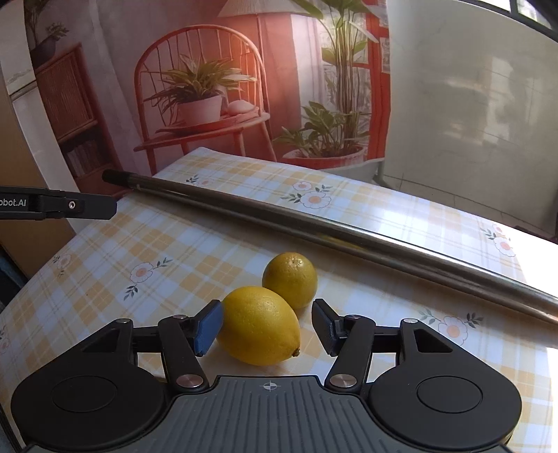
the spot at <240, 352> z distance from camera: 165 mm
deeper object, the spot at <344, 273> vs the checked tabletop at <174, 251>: the checked tabletop at <174, 251>
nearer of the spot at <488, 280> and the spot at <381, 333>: the spot at <381, 333>
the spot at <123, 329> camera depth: 79 mm
